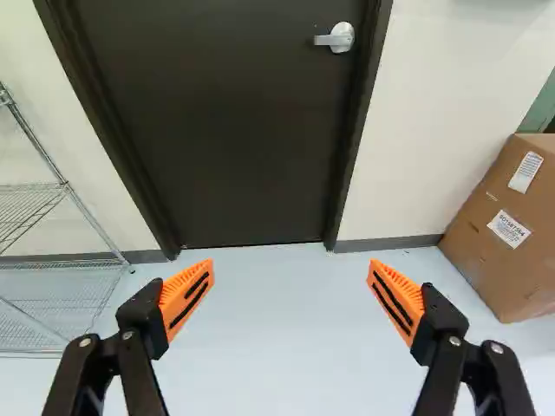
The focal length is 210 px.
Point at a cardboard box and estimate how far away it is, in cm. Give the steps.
Pixel: (498, 240)
Edges: (496, 160), (496, 315)
Span in pixels = 315 - 160 = 155 px
True span ~ 73.2 cm
Distance = focal length * true span / span in pixels = 210 * 73.2 / 155 = 99.2 cm
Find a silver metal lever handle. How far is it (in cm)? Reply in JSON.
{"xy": [340, 39], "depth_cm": 66.4}
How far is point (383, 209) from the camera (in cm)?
111.2
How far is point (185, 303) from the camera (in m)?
0.144
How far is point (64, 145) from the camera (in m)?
0.806
